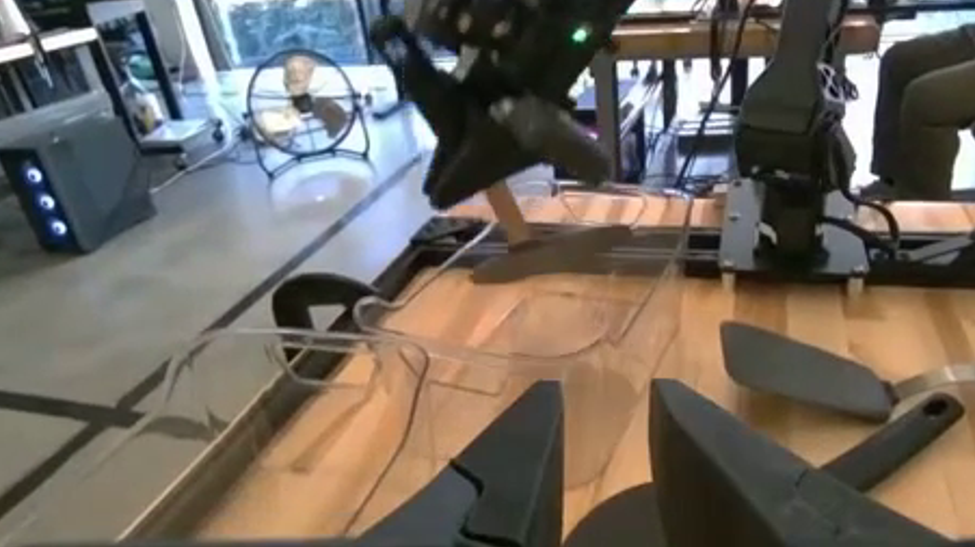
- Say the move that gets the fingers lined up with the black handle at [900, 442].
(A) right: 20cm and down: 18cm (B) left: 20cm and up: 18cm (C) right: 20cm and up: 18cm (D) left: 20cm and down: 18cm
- A
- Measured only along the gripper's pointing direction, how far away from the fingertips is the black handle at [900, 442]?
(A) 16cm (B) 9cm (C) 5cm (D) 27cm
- D
